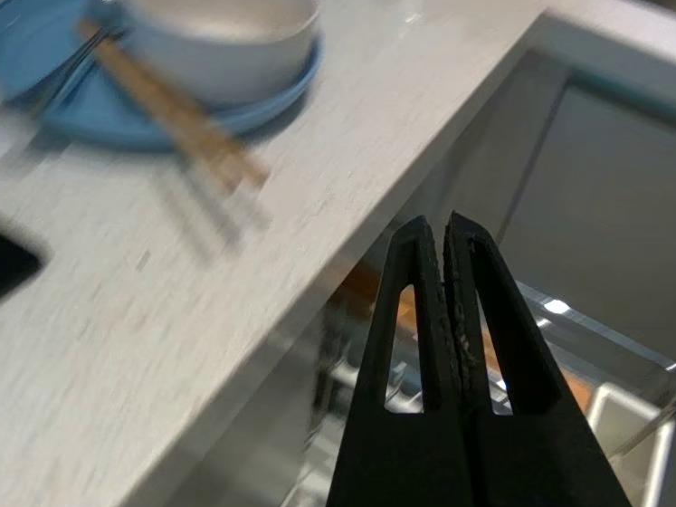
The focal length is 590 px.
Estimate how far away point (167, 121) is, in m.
0.302
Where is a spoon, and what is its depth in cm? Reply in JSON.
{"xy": [32, 100], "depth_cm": 32.0}
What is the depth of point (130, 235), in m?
0.288
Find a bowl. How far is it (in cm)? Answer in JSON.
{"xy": [221, 12], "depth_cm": 39.7}
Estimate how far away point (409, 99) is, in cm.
40.8
